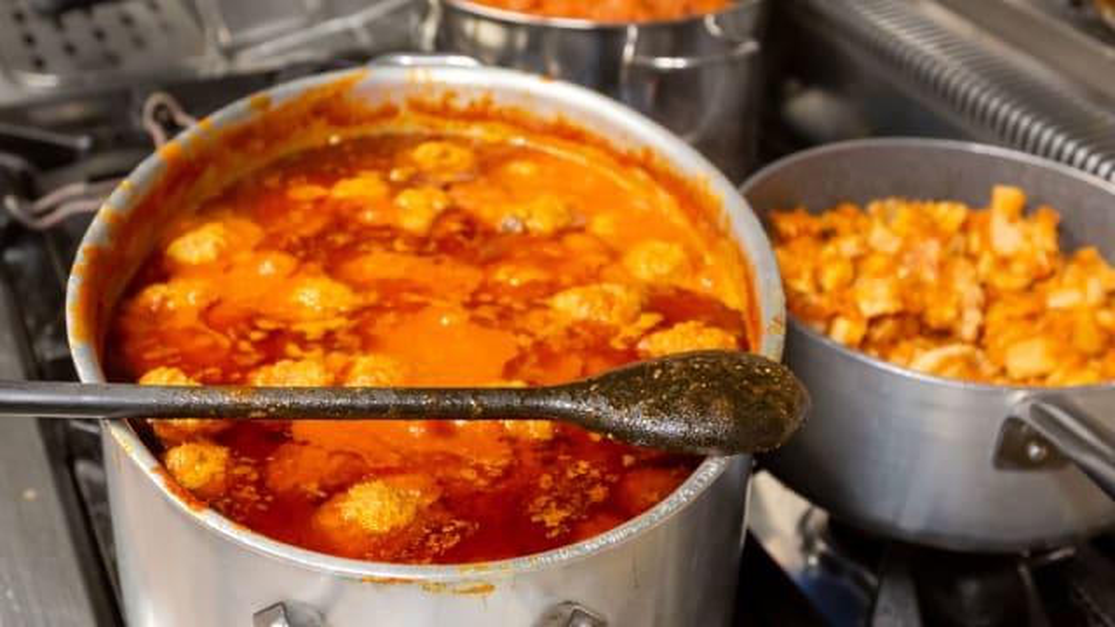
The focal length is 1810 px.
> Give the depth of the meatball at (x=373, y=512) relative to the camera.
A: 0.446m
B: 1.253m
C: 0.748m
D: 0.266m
C
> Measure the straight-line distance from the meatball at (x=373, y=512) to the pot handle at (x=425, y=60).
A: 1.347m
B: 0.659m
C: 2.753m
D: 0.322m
D
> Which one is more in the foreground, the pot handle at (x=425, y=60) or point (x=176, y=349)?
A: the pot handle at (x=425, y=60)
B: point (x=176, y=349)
B
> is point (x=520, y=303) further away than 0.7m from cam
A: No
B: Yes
B
